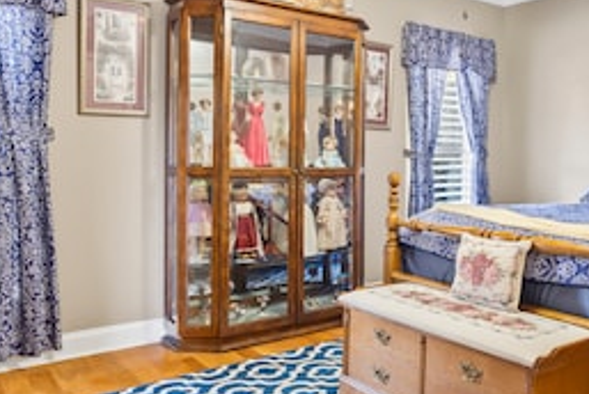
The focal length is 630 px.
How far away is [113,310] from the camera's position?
164 inches

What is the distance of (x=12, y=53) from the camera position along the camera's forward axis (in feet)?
12.2

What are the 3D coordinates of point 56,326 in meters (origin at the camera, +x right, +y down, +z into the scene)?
(-1.23, 0.69, 3.89)

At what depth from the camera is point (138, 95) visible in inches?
163

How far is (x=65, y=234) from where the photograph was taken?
3996 mm

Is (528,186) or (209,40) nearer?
(209,40)

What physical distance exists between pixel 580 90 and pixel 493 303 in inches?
120

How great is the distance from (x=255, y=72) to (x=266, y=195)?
2.61ft

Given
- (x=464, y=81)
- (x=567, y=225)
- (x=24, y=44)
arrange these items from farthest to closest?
1. (x=464, y=81)
2. (x=24, y=44)
3. (x=567, y=225)

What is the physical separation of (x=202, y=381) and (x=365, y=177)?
2011 mm

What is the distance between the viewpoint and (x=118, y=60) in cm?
404

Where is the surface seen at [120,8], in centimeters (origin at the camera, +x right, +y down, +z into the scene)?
(-98, -114, 403)

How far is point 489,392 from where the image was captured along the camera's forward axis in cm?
215

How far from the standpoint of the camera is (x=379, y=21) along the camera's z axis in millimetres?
4916

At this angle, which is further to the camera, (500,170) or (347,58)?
(500,170)

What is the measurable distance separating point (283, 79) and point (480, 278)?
6.82 feet

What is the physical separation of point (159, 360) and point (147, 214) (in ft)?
2.93

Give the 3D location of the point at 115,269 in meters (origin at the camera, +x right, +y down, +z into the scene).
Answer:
(-1.00, 0.42, 4.16)

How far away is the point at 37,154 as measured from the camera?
3790 millimetres

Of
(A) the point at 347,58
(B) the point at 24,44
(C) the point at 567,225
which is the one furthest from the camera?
(A) the point at 347,58

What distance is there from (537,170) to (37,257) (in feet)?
12.7

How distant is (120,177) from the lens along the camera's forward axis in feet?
13.6
